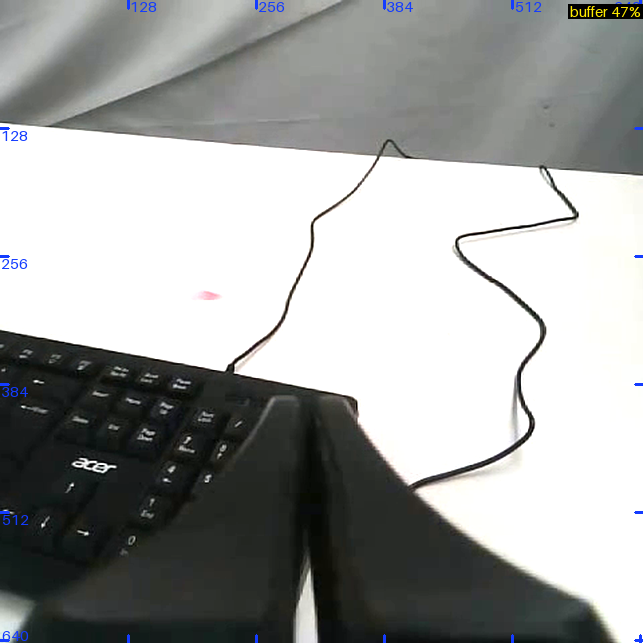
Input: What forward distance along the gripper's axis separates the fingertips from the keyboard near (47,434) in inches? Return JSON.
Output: {"estimate_in": 7.4}
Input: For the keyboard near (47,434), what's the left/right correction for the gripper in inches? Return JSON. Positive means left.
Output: {"left_in": 4.9}
